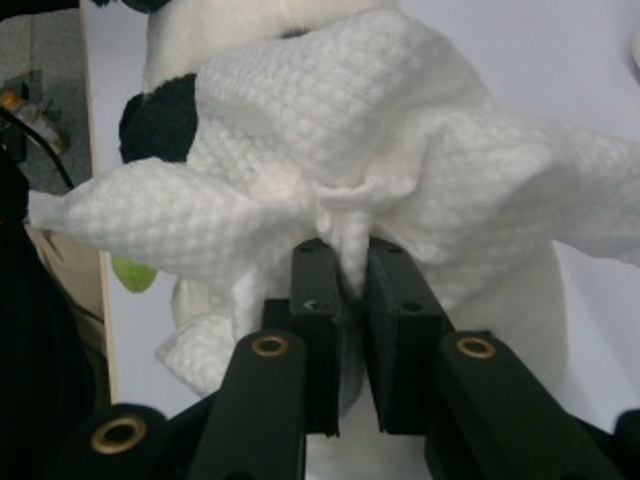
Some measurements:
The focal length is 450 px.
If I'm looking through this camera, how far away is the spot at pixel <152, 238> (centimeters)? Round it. around 10 cm
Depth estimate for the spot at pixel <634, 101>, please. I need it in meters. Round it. around 0.26 m
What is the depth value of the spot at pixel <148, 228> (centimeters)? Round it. around 9 cm
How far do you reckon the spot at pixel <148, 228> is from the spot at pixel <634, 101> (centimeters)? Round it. around 28 cm
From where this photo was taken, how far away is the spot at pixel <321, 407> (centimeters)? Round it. around 8 cm
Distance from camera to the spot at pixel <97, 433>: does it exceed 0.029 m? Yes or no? yes
